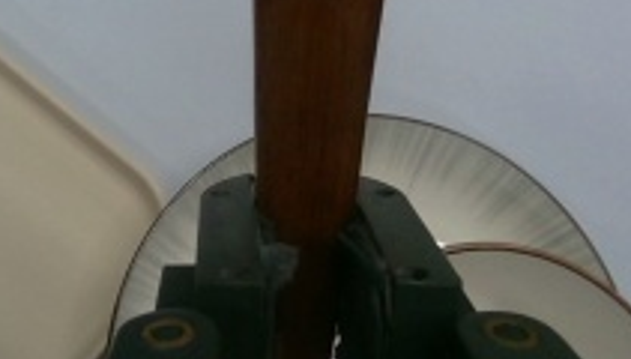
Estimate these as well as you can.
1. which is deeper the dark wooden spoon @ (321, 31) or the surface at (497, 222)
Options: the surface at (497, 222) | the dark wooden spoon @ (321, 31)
the surface at (497, 222)
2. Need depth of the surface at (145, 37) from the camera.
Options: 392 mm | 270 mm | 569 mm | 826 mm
270 mm
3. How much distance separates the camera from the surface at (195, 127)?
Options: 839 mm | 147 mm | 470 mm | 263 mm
263 mm
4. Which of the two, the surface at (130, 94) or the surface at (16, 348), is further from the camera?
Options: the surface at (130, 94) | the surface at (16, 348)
the surface at (130, 94)
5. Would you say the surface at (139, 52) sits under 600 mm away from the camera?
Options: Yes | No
Yes
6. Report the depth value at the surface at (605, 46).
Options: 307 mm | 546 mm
307 mm
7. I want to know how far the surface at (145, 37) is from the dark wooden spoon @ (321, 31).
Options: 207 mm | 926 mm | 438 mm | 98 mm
207 mm
